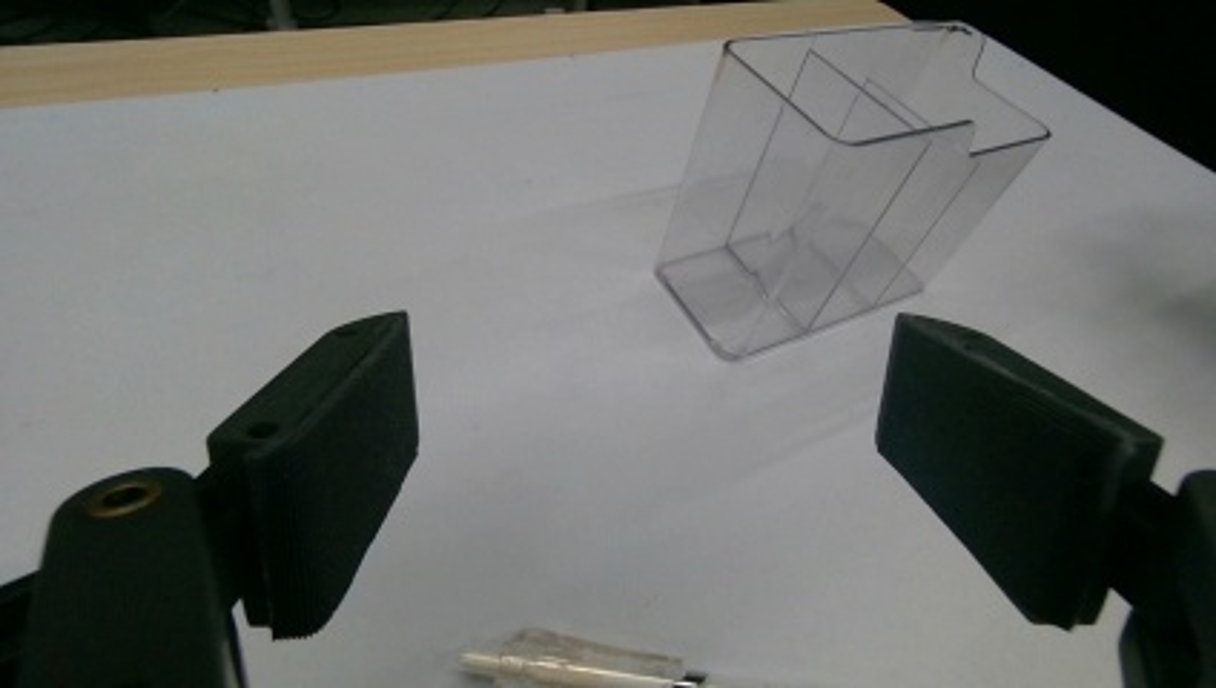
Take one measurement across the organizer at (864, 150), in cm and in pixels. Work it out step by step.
True size: about 14.3 cm
Edge pixels: (670, 225), (1002, 99)
Size in pixels = sqrt((1002 - 670)^2 + (225 - 99)^2) = 355 px
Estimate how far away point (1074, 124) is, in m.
0.455
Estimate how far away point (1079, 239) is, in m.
0.357
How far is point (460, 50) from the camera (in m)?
0.413
